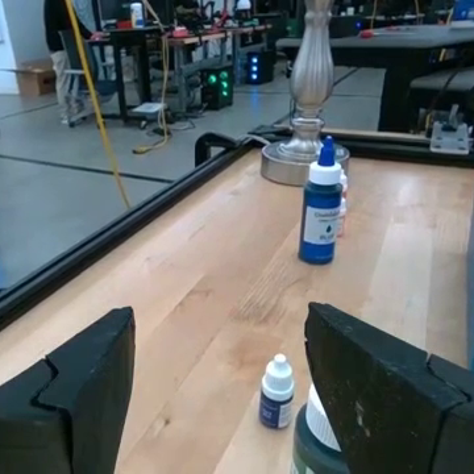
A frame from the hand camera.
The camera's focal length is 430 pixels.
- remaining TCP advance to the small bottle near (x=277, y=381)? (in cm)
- approximately 9.8 centimeters
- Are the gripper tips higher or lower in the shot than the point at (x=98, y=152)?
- lower
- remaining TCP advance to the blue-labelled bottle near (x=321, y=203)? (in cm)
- approximately 27.8 centimeters
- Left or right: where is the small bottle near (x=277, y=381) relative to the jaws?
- right
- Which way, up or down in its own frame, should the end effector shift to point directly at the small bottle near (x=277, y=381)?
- down
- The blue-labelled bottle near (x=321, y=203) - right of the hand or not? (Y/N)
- Y
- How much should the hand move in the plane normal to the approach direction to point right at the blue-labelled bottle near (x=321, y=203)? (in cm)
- right by 12.0 centimeters, down by 4.4 centimeters
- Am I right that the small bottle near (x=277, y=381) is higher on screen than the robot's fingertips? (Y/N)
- N
